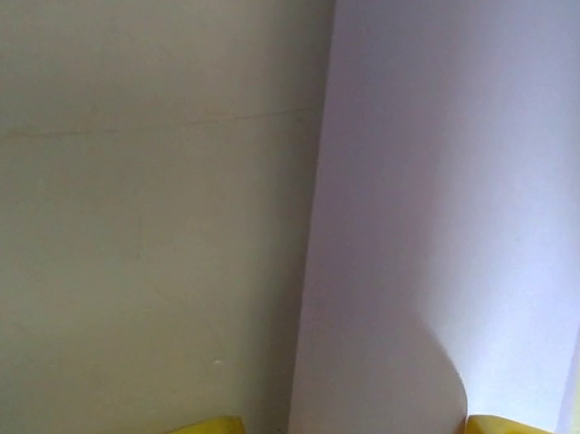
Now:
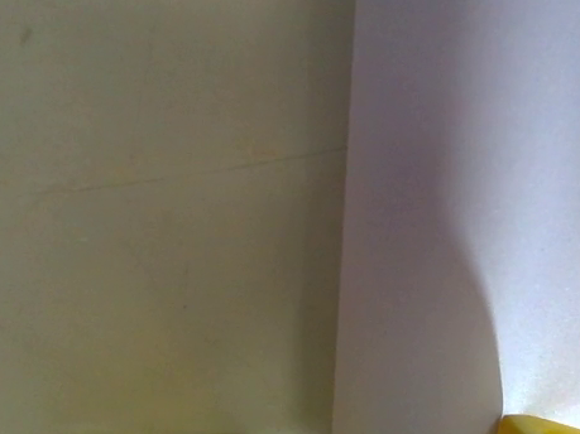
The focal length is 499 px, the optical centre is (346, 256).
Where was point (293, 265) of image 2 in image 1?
[239, 217]
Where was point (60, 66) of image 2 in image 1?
[29, 20]
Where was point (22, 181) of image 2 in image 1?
out of view
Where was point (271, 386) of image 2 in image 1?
[218, 339]
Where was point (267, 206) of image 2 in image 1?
[215, 160]
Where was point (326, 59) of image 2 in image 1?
[264, 36]
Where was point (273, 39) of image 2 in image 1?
[220, 15]
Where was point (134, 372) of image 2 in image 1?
[85, 323]
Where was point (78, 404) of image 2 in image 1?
[25, 357]
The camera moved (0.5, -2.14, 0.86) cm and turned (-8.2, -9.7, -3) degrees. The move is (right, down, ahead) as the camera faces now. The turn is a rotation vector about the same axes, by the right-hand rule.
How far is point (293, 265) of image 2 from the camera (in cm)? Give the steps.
Match in image 1: (239, 217)
Lens distortion: small
Without the rotation = (239, 217) rotated by (8.2, 9.7, 3) degrees = (328, 142)
Parallax in y = 142 − 265 = -123 px
Pixels from centre = 142 − 256 = -114 px
Depth = (focal length × move down − pixels from centre × move ahead) / parallax = (499 × (-2.14) − (-114) × 0.86) / (-123) = (-1067.86 − (-98.04)) / (-123) = -969.82 / (-123) = 7.9 cm
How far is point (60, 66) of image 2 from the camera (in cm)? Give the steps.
Match in image 1: (29, 20)
Lens distortion: small
Without the rotation = (29, 20) rotated by (8.2, 9.7, 3) degrees = (131, -63)
Parallax in y = -63 − 66 = -129 px
Pixels from centre = -63 − 256 = -319 px
Depth = (focal length × move down − pixels from centre × move ahead) / parallax = (499 × (-2.14) − (-319) × 0.86) / (-129) = (-1067.86 − (-274.34)) / (-129) = -793.52 / (-129) = 6.2 cm
